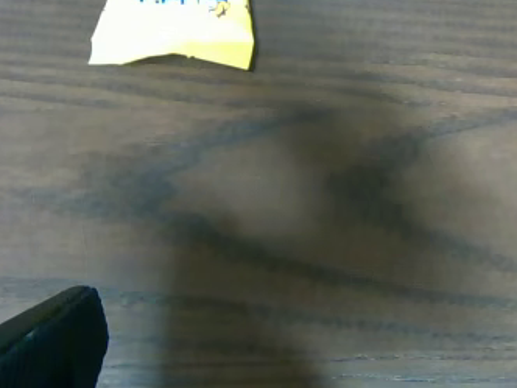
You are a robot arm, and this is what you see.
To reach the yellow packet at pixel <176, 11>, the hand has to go left.
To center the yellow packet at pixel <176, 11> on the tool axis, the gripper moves 6.4 centimeters to the left and 2.7 centimeters up.
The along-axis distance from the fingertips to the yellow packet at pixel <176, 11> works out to 13.7 centimeters.
